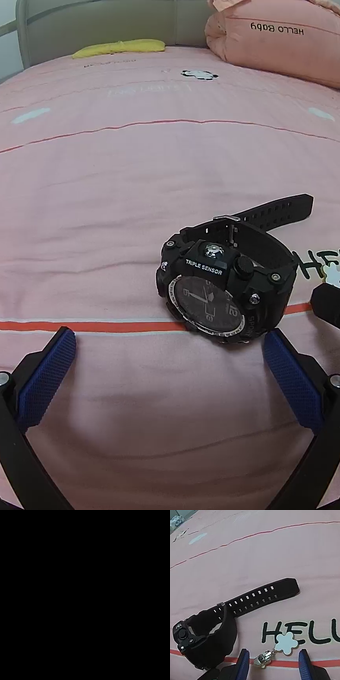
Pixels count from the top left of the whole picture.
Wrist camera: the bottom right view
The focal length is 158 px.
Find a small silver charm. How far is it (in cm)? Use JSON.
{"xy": [262, 659], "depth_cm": 13.2}
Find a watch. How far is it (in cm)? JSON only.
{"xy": [211, 638], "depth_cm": 12.2}
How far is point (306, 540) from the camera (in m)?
0.217
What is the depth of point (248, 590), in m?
0.190
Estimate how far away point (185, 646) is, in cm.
11.8
